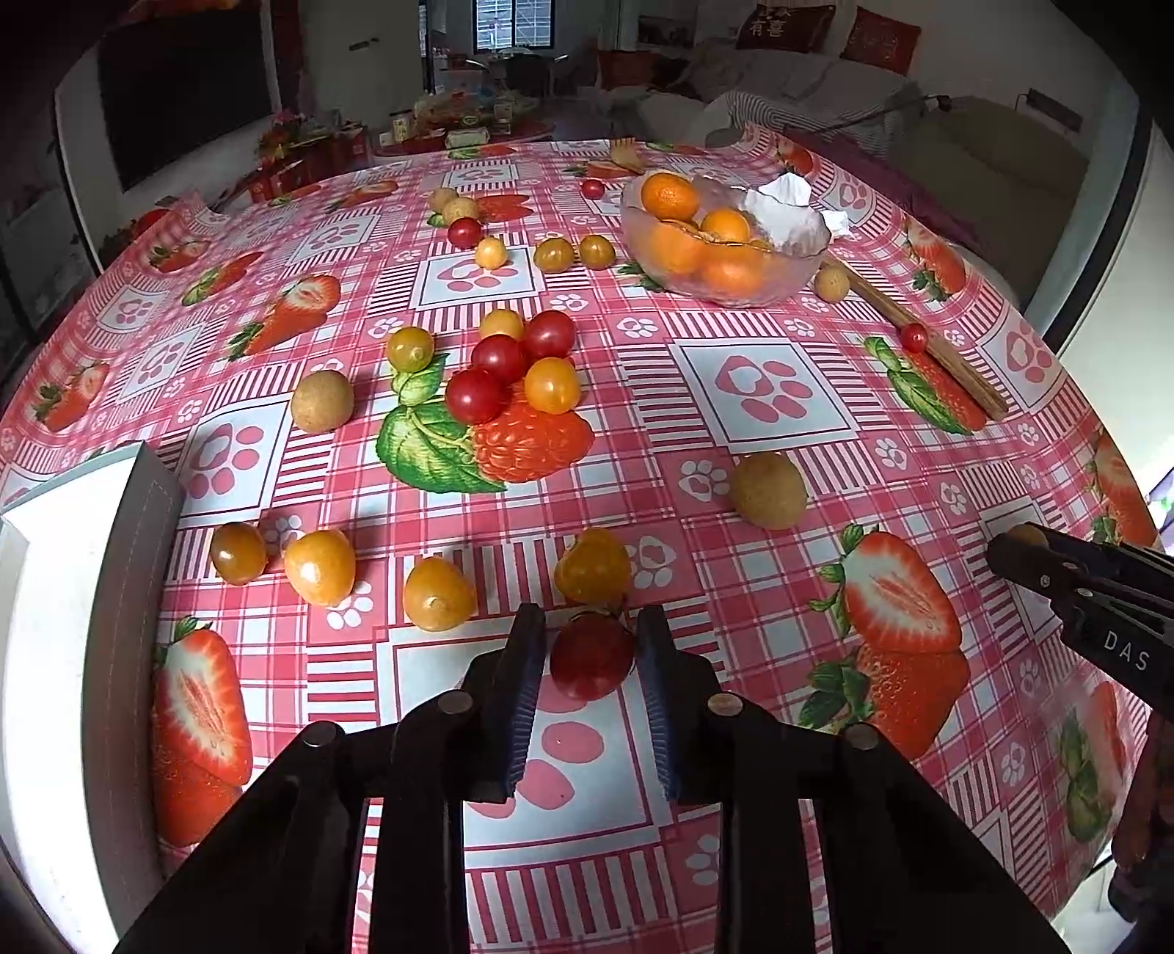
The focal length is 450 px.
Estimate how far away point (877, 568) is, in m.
0.14
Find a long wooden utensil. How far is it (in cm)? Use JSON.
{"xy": [960, 369], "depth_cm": 21.0}
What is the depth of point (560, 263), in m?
0.23
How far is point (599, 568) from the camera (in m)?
0.12
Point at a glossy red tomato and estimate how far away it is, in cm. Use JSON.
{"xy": [593, 654], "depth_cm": 11.2}
